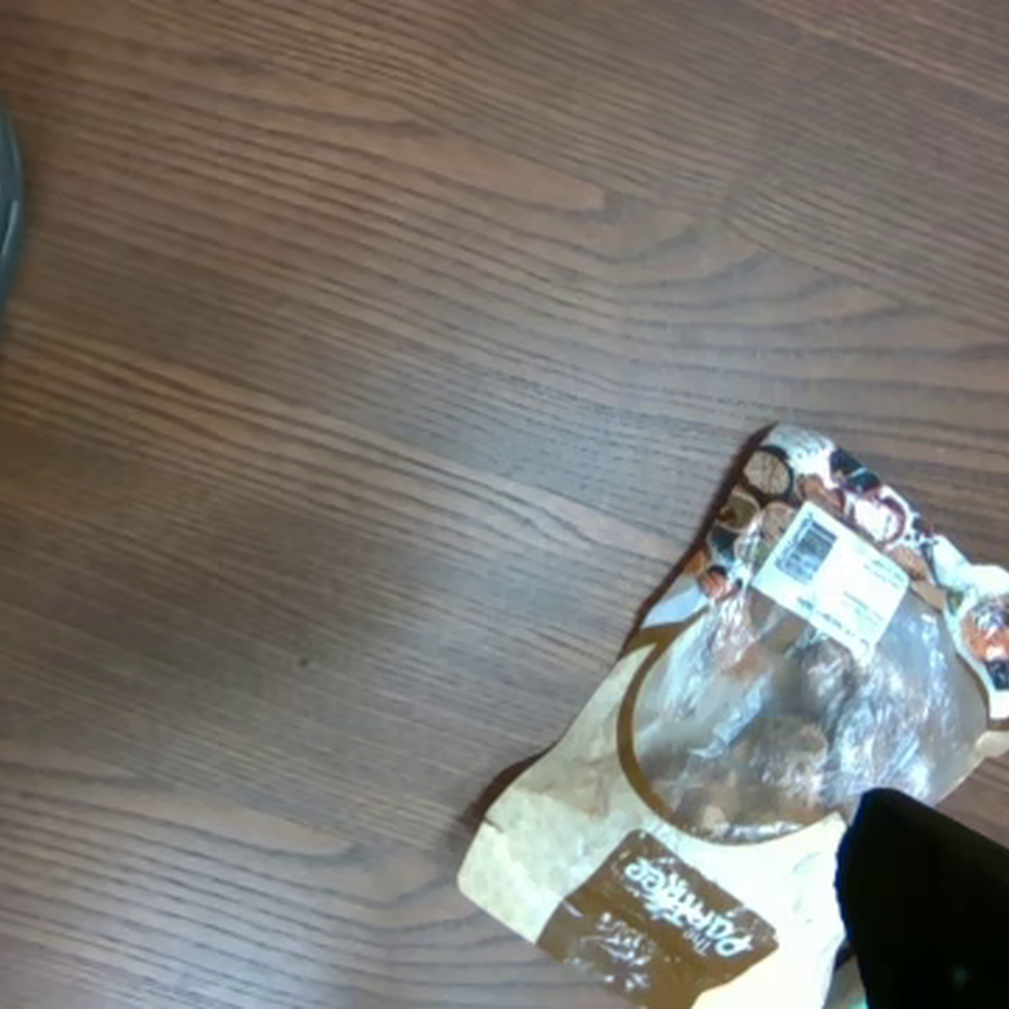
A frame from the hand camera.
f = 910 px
Can I get the width of the white label at (831, 578) in mm? Don't use digits.
forty-nine millimetres
